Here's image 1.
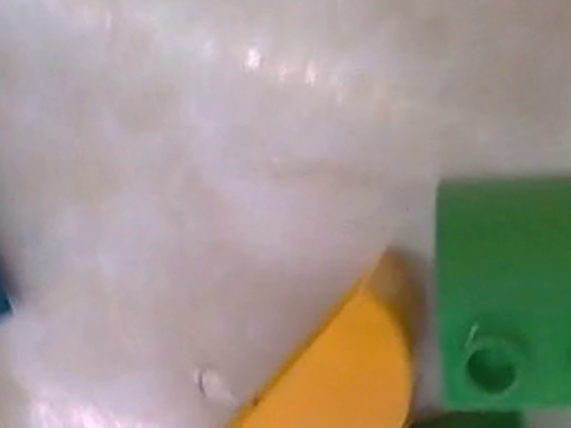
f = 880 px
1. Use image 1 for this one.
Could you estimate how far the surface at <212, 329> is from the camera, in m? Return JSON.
{"answer_m": 0.169}
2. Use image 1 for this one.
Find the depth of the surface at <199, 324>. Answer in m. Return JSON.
{"answer_m": 0.170}
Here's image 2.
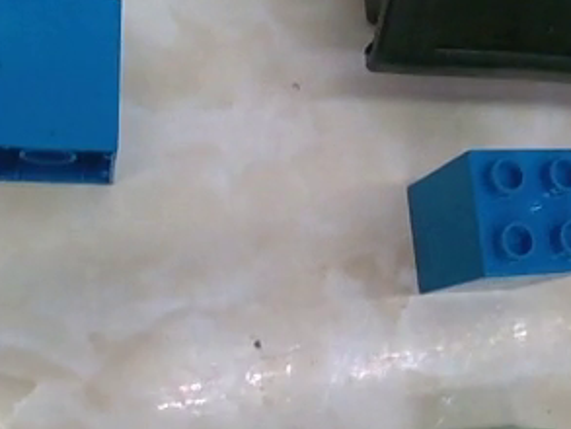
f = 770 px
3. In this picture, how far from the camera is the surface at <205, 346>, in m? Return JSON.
{"answer_m": 0.199}
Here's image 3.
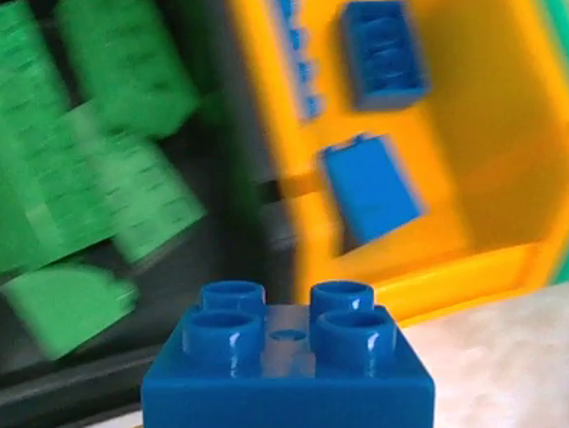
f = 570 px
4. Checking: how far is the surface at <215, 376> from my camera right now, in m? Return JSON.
{"answer_m": 0.063}
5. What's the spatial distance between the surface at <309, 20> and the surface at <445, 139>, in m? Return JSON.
{"answer_m": 0.088}
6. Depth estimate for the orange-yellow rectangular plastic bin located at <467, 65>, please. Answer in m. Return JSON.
{"answer_m": 0.258}
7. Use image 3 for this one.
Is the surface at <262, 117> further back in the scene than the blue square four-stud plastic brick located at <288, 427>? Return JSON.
{"answer": true}
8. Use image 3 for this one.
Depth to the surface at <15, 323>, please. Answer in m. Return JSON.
{"answer_m": 0.215}
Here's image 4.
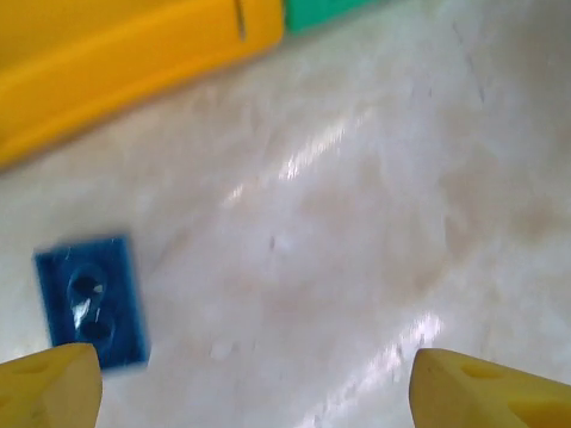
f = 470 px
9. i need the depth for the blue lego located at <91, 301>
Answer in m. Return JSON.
{"answer_m": 0.163}
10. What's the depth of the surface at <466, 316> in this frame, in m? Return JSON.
{"answer_m": 0.217}
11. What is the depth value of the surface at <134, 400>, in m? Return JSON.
{"answer_m": 0.186}
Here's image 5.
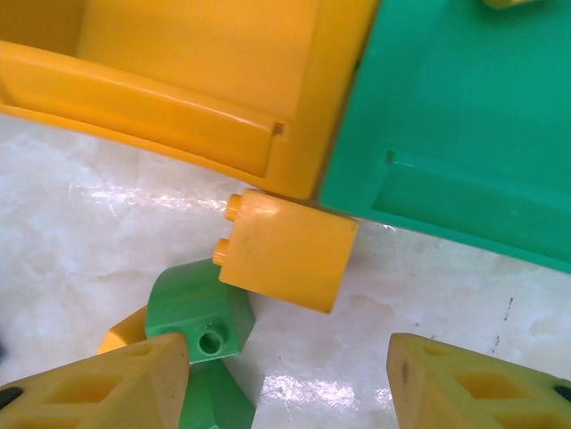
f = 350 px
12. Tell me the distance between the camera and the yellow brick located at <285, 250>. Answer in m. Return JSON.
{"answer_m": 0.112}
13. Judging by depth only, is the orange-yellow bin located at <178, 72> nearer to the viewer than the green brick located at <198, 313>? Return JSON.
{"answer": false}
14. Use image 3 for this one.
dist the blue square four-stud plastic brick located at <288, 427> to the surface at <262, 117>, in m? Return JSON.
{"answer_m": 0.131}
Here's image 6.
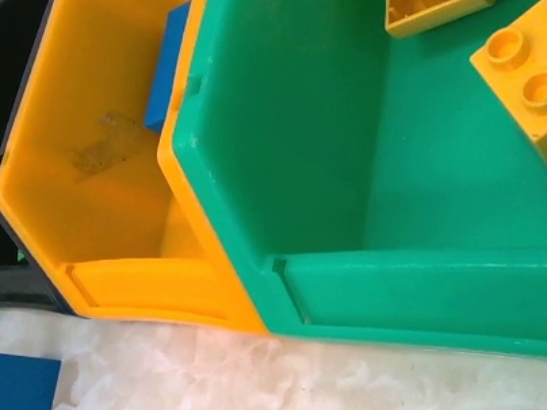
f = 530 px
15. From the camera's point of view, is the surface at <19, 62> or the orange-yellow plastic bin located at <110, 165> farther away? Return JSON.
{"answer": "surface at <19, 62>"}
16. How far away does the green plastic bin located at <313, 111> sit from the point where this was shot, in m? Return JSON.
{"answer_m": 0.165}
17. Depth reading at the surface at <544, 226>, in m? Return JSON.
{"answer_m": 0.143}
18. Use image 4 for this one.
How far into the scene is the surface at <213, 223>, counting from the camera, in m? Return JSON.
{"answer_m": 0.193}
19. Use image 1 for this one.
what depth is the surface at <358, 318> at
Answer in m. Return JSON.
{"answer_m": 0.130}
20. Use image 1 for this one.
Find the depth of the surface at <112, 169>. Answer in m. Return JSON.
{"answer_m": 0.169}
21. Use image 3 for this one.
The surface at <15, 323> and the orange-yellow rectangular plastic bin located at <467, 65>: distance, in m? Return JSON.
{"answer_m": 0.219}
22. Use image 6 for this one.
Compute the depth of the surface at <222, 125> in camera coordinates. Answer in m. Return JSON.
{"answer_m": 0.137}
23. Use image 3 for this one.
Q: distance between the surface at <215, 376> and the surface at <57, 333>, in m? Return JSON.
{"answer_m": 0.147}
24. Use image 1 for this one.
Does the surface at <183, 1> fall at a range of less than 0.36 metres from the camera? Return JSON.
{"answer": true}
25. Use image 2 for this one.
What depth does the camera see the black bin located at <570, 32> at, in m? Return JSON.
{"answer_m": 0.205}
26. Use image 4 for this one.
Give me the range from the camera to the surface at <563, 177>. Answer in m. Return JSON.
{"answer_m": 0.228}
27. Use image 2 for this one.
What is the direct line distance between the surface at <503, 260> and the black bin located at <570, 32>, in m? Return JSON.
{"answer_m": 0.069}
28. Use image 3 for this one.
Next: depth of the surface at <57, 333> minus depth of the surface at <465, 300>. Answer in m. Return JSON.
{"answer_m": -0.045}
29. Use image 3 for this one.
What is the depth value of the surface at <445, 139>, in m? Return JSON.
{"answer_m": 0.281}
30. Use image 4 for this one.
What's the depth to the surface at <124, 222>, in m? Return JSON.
{"answer_m": 0.186}
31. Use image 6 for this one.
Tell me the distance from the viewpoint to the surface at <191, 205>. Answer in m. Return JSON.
{"answer_m": 0.148}
